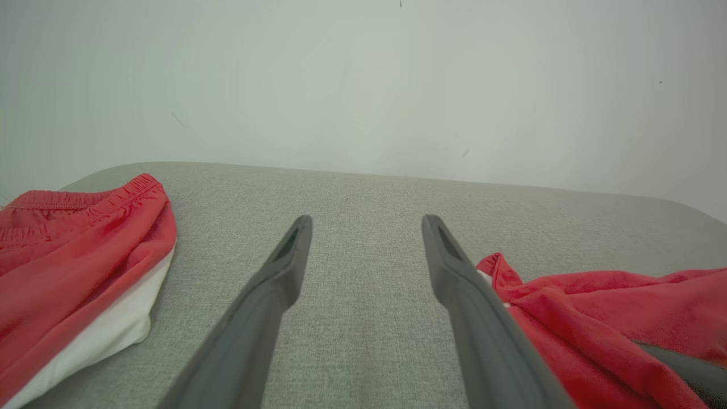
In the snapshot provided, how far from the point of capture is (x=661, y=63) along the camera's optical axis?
48.8 cm

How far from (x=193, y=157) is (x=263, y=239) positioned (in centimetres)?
39.0

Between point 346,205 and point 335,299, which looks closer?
point 335,299

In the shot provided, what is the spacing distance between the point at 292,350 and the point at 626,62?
707mm

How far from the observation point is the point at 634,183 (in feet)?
1.982

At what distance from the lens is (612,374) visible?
14.1cm

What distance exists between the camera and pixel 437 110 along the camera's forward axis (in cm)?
51.2

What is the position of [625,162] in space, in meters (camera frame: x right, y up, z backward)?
(0.576, 0.073, -0.578)

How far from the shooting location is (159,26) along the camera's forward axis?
0.433 metres

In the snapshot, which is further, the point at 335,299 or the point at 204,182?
the point at 204,182

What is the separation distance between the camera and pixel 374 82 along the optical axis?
0.484 m

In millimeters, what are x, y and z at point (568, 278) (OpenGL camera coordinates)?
(156, -62, -203)

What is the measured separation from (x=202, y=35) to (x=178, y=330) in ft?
1.512

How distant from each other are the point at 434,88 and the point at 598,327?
434mm

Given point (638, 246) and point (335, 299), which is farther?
point (638, 246)

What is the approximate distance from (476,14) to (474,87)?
11.4 centimetres

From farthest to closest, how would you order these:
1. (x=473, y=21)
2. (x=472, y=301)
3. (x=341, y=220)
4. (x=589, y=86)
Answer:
(x=589, y=86) → (x=473, y=21) → (x=341, y=220) → (x=472, y=301)

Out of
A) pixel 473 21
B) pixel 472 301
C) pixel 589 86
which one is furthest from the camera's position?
pixel 589 86

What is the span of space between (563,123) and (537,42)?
169mm

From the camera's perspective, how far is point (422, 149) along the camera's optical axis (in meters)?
0.547

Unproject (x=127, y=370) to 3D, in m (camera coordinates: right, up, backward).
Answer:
(-0.126, -0.095, -0.145)

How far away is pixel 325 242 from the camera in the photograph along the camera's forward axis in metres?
0.242

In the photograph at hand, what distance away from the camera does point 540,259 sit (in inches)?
9.69
